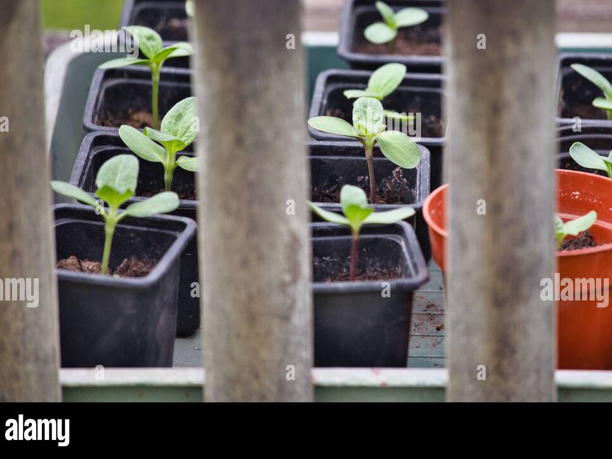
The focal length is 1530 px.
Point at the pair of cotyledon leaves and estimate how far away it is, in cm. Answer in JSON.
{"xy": [121, 189], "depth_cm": 94.0}
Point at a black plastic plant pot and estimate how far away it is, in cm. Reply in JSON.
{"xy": [146, 188], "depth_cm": 112.7}
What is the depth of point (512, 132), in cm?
81.4
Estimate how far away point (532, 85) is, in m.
0.809
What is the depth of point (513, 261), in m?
0.834
